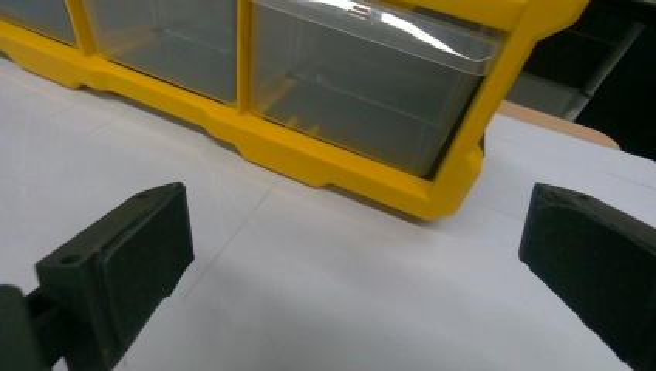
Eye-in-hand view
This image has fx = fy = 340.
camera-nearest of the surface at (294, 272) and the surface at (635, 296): surface at (635, 296)
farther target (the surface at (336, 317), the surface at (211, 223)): surface at (211, 223)
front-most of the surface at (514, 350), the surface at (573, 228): surface at (573, 228)
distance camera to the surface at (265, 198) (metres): 0.19
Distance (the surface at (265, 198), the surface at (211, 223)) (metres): 0.03
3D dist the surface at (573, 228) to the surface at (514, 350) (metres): 0.10
